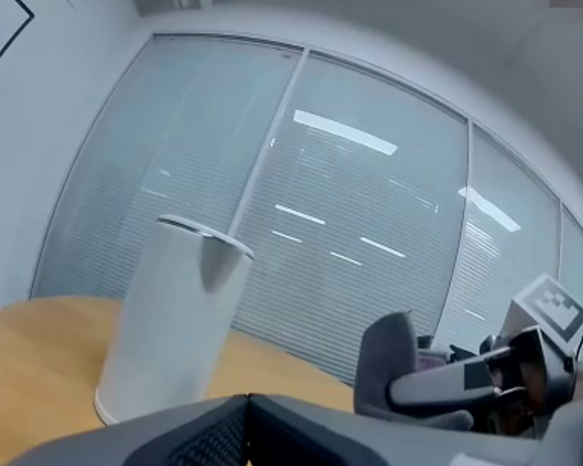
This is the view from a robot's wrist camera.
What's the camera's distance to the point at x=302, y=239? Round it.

1.05 m

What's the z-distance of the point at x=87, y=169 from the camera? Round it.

1.03 m

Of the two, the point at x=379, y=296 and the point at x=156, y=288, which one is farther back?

the point at x=379, y=296

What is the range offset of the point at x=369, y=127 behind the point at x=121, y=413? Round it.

1.08 m

